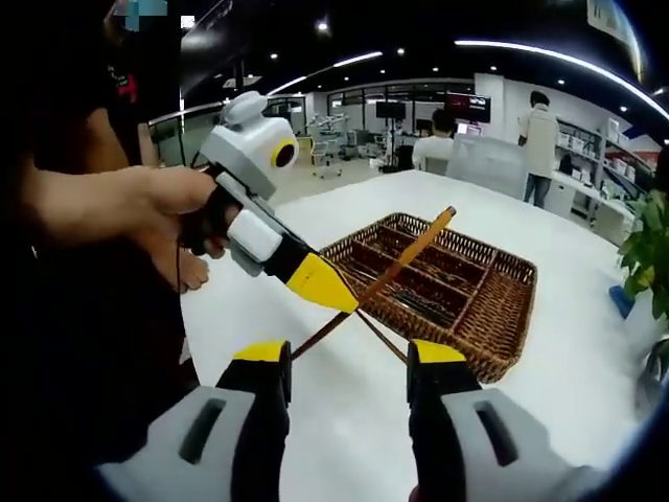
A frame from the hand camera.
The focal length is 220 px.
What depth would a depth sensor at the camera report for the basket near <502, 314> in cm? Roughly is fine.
28 cm

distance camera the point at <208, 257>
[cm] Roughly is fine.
48 cm

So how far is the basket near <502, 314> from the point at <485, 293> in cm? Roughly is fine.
5 cm

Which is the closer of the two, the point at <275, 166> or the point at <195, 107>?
The point at <275, 166>

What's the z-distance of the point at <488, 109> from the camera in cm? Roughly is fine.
173 cm

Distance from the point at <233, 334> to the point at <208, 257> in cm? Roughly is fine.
28 cm

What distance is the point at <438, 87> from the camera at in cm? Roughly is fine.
363 cm

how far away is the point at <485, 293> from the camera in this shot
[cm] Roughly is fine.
33 cm

